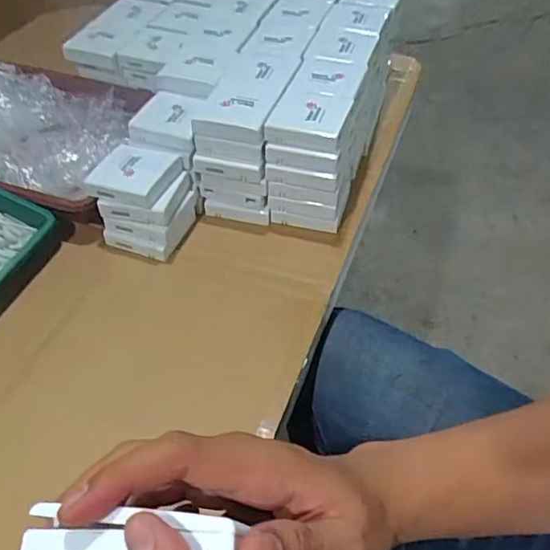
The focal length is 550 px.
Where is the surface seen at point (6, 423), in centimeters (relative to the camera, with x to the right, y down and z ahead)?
(-27.7, 15.3, 55.0)

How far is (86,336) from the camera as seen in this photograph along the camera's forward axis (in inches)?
22.71

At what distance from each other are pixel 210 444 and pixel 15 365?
40.4 cm

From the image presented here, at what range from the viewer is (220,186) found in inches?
27.11

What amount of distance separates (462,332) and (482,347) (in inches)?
2.65

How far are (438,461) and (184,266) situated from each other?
421mm

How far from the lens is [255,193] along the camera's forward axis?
0.682 meters

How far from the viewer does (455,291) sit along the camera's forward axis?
1.649 m

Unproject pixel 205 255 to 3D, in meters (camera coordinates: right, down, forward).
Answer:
(-0.085, -0.023, 0.672)

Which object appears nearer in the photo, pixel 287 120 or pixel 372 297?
pixel 287 120

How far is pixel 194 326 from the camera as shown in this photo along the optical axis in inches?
24.04

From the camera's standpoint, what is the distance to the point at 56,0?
4.419 feet

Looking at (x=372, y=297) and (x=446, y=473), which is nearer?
(x=446, y=473)

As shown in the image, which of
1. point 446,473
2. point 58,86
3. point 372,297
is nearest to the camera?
point 446,473

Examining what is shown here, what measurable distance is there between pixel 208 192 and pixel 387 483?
19.23 inches

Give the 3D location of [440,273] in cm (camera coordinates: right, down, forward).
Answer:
(49.2, -0.3, 168.4)

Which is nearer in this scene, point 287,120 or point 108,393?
point 108,393

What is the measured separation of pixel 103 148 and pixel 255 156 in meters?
0.225

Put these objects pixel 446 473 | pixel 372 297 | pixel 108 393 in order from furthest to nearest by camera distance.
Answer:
pixel 372 297 > pixel 108 393 > pixel 446 473

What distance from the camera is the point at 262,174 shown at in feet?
2.172

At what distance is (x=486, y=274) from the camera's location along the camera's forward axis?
170.0cm

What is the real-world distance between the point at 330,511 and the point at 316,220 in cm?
49.5

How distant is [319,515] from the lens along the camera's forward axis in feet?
0.760
